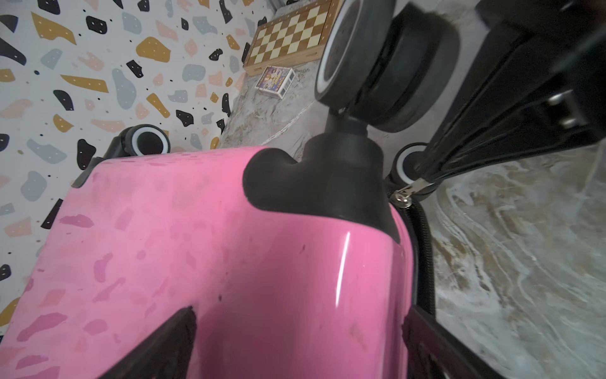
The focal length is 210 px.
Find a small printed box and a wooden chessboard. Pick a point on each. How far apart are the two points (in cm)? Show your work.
Small printed box: pixel (276, 79), depth ≈ 46.9 cm
Wooden chessboard: pixel (289, 42), depth ≈ 46.7 cm
Gap in the image plane ≈ 8.1 cm
Depth gap = 46.9 - 46.7 = 0.2 cm
Straight-line distance = √(gap in the image plane² + depth gap²) = √(8.1² + 0.2²) = 8.1 cm
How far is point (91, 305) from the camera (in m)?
0.15
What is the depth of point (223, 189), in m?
0.12
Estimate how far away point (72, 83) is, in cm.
35.9
